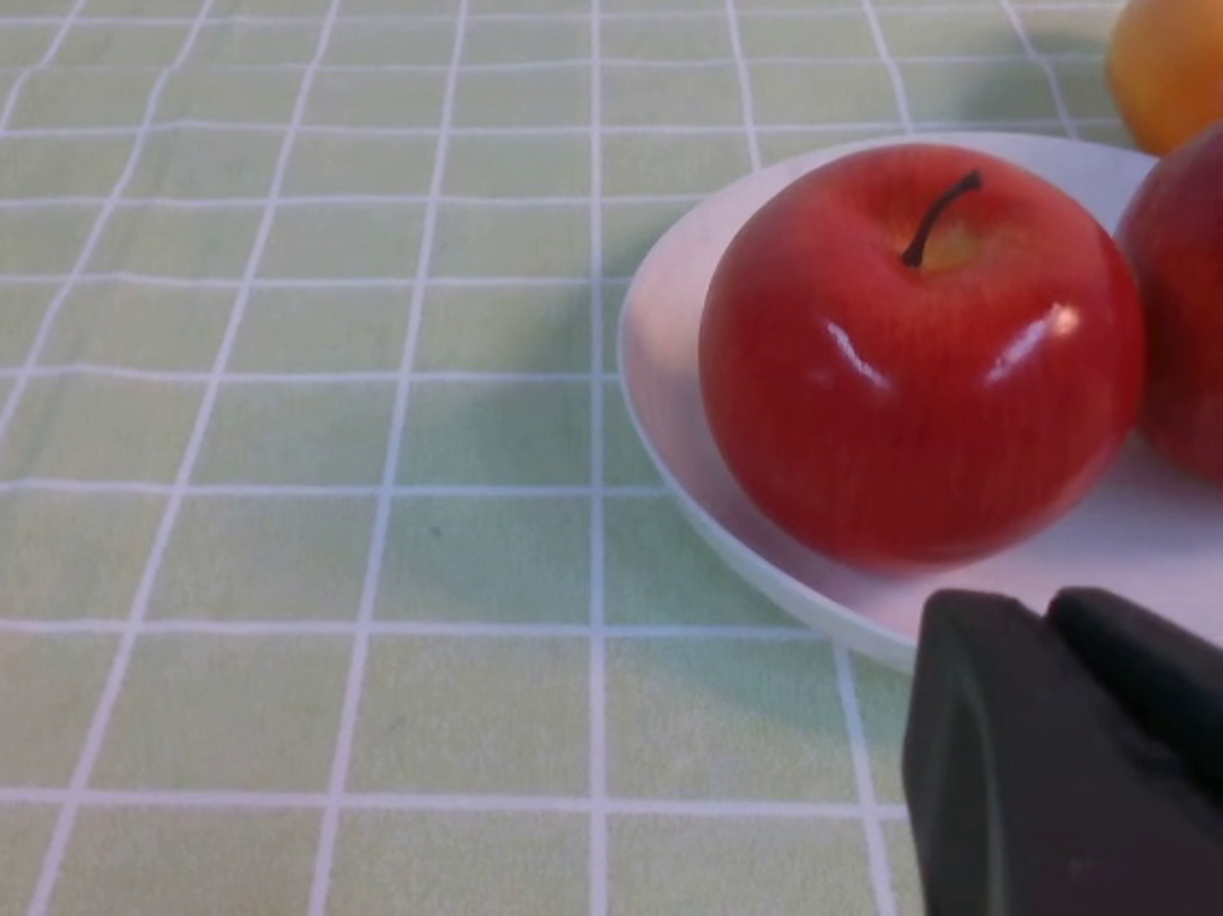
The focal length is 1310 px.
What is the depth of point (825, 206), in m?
0.245
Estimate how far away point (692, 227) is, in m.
0.340
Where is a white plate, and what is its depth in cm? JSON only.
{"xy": [1143, 539], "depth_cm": 27.8}
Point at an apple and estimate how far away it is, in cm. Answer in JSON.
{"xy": [921, 360], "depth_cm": 22.5}
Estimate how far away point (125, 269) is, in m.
0.370
